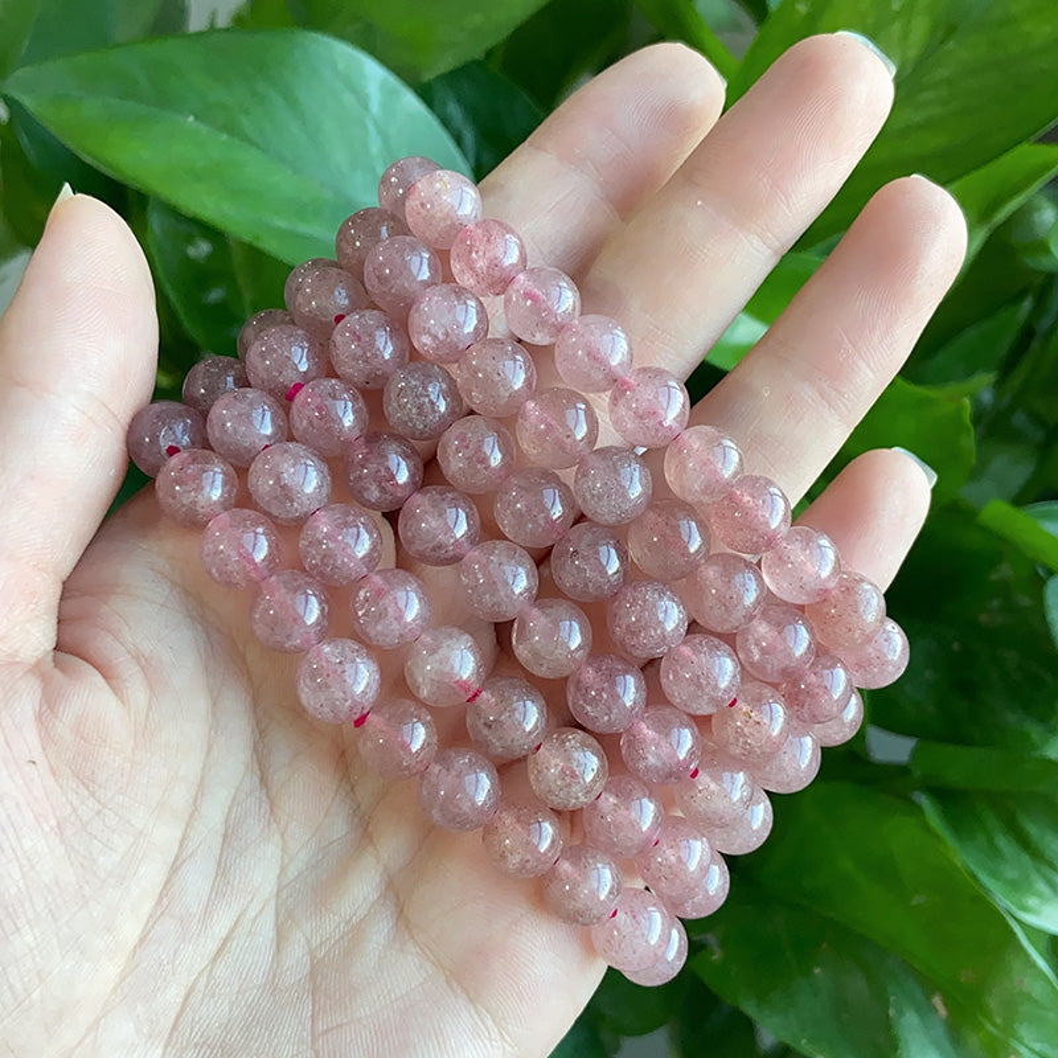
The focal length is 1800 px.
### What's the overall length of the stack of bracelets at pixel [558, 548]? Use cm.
7.9 centimetres

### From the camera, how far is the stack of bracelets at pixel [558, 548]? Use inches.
7.6 inches

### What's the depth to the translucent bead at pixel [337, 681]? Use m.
0.187 metres

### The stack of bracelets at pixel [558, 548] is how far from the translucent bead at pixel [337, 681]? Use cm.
2.8 centimetres

